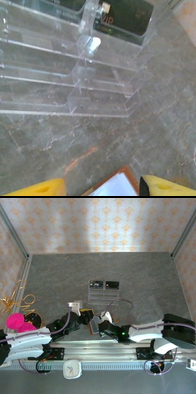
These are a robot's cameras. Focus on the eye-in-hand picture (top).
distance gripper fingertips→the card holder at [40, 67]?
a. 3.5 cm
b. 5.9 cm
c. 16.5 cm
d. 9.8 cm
c
